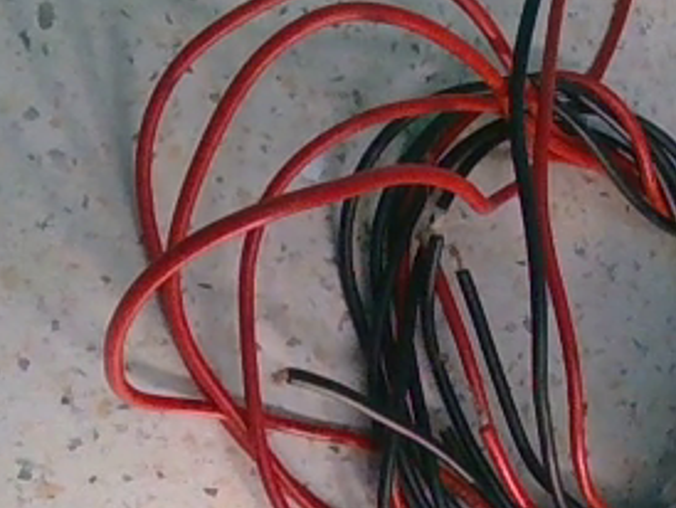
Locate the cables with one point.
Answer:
[393,363]

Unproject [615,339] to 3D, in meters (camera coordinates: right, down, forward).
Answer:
(0.075, 0.023, 0.261)

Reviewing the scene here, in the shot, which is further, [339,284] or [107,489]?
[339,284]

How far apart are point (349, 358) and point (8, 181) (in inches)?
3.28

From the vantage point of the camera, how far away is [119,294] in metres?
0.196

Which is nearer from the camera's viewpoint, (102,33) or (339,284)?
(102,33)

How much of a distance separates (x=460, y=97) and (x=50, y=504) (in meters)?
0.126

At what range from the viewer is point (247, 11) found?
0.202m

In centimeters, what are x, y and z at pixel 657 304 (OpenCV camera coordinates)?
(8.9, 1.4, 26.9)

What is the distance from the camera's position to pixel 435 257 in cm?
22.5

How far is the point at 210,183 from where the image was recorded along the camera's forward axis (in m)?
0.207

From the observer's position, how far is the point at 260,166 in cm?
21.3

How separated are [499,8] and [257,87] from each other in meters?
0.072

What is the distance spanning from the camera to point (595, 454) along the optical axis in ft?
0.836

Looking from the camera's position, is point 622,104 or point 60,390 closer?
point 60,390

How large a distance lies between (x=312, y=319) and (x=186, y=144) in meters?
0.047

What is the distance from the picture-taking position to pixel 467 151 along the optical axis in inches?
9.12

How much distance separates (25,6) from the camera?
0.191 m
